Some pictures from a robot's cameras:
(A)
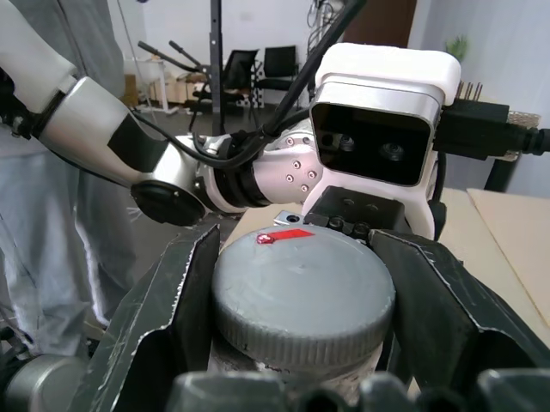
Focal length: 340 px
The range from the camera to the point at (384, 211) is 0.137 meters.
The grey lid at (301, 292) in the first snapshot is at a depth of 0.077 meters.
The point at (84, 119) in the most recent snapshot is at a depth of 0.254 meters.
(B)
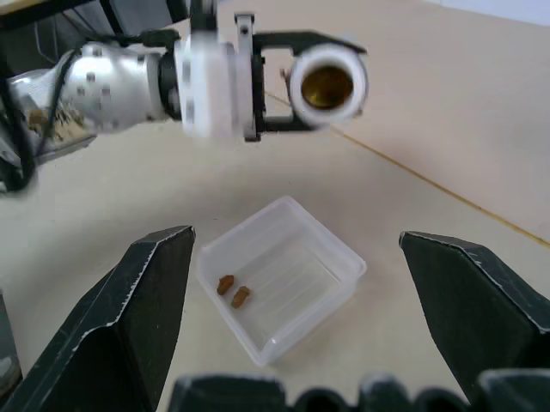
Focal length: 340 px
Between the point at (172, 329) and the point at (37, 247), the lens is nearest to the point at (172, 329).
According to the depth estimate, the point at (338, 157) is 0.379 meters from the camera.
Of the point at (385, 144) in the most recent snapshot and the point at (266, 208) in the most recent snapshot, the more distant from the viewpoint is the point at (385, 144) in the most recent snapshot.
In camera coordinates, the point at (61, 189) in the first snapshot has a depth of 0.832 meters.
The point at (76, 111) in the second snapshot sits 0.241 meters from the camera.
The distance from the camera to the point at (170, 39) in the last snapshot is 0.237 meters.
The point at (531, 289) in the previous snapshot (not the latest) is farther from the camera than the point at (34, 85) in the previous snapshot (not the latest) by 0.174 meters.
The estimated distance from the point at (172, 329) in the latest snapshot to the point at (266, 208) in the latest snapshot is 0.238 meters.
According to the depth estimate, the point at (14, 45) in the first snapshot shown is 0.228 meters from the camera.
